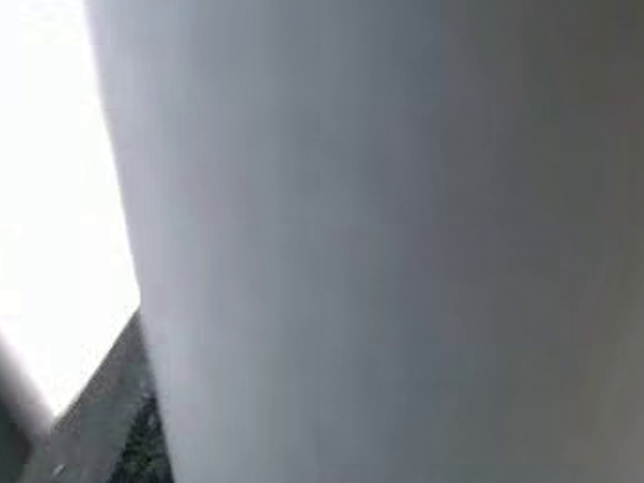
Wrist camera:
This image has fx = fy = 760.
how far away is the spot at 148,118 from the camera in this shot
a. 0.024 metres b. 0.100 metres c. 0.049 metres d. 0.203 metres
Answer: c. 0.049 metres
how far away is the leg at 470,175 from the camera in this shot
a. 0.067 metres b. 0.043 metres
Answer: b. 0.043 metres
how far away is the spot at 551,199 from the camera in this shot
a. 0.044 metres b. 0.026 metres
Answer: a. 0.044 metres
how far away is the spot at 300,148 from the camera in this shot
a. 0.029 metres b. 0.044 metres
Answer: b. 0.044 metres
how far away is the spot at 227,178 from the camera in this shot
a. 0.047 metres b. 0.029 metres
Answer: a. 0.047 metres
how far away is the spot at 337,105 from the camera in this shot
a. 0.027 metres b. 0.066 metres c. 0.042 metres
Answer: c. 0.042 metres
